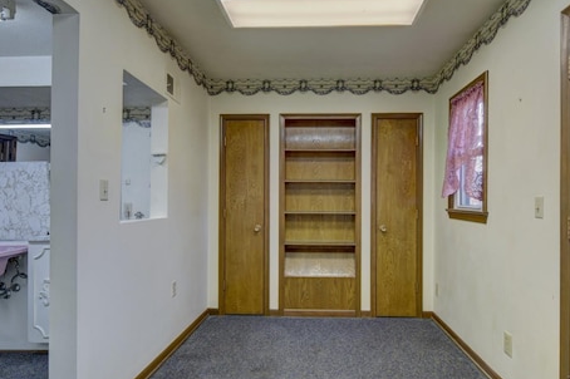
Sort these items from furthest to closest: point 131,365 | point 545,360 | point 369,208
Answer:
1. point 369,208
2. point 131,365
3. point 545,360

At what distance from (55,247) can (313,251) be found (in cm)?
256

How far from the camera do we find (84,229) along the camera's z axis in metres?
1.77

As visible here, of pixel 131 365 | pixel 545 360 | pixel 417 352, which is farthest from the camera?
pixel 417 352

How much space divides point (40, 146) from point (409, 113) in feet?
12.0

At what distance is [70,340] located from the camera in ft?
5.65

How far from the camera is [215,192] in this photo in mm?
3748

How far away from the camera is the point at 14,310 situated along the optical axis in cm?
288

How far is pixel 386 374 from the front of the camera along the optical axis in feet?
7.61

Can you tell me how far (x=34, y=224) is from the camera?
3.16 m

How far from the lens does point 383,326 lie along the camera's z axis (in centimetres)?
321

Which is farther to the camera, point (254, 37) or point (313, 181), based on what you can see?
point (313, 181)

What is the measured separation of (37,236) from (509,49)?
154 inches

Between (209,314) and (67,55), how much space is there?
2.77 meters

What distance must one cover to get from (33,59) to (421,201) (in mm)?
3653

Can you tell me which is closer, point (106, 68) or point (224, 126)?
point (106, 68)

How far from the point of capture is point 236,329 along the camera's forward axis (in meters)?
3.24

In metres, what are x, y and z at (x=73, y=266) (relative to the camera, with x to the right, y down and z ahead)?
(-1.01, 0.38, 1.71)

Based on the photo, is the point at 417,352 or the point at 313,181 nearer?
the point at 417,352

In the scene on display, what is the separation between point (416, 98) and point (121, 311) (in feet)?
10.7

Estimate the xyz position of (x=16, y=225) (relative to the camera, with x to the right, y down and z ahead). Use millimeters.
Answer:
(-2362, 323, 3196)

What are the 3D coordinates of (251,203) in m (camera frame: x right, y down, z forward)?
(-0.34, 0.16, 3.69)

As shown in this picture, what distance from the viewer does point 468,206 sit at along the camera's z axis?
2815 mm
